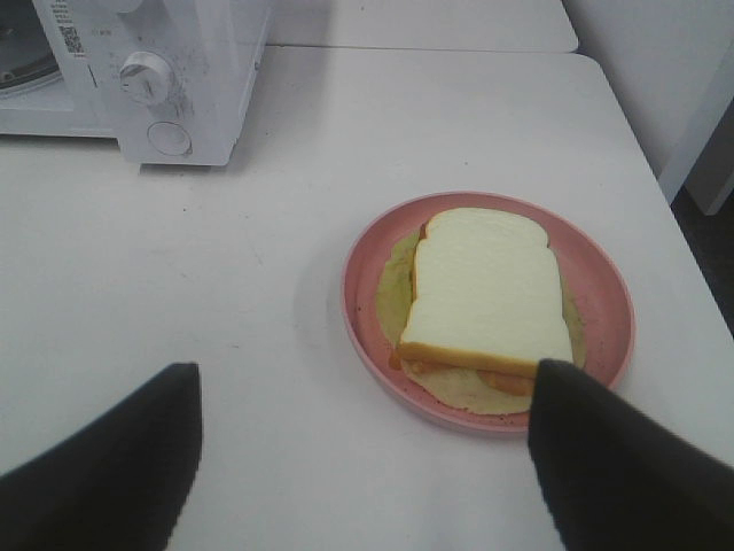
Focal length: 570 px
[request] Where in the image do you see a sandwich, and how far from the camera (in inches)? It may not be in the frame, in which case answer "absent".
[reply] (487, 293), 14.9in
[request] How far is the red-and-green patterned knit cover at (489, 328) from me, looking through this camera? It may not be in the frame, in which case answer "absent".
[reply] absent
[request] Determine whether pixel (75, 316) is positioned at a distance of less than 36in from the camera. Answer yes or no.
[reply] Yes.
